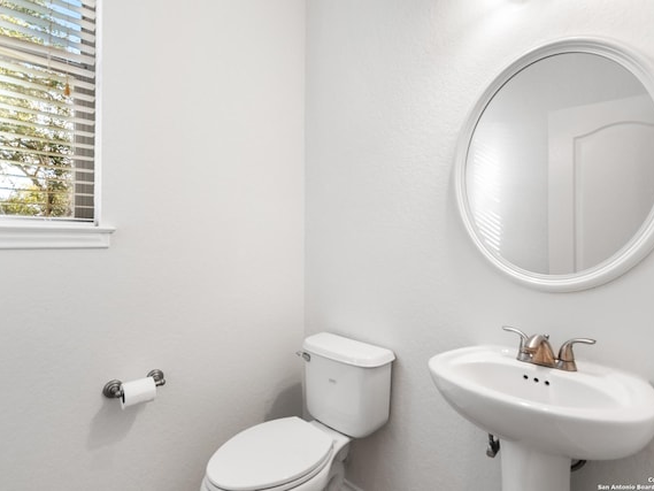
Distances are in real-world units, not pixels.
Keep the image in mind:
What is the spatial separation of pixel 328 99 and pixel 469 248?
0.98m

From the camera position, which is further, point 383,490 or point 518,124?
point 383,490

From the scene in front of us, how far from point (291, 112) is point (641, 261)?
1.50 metres

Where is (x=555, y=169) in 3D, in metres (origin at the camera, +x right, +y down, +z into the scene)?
(0.67, -0.22, 1.05)

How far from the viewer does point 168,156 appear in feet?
4.61

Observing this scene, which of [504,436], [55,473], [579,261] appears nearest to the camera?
[504,436]

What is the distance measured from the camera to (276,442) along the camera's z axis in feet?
4.26

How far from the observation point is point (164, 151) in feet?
4.59

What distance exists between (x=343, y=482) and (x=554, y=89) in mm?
1693

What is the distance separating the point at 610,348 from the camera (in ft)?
3.11

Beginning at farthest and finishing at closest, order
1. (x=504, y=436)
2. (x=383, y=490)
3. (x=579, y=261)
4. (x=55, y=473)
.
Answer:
(x=383, y=490)
(x=55, y=473)
(x=579, y=261)
(x=504, y=436)

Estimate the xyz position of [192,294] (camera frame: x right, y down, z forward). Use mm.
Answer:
(-551, 202, 1479)

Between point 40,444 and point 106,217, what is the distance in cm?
75

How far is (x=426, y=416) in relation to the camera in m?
1.34

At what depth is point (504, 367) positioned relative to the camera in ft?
3.37

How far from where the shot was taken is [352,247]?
1.60m

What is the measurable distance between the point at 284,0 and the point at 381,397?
1874mm

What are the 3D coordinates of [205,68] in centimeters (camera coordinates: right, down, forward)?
(-51, -74, 150)

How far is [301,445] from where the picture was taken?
1.28 metres

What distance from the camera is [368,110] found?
153 cm

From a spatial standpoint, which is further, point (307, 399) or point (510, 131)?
point (307, 399)

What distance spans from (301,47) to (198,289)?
130cm

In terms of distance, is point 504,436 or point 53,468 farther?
point 53,468
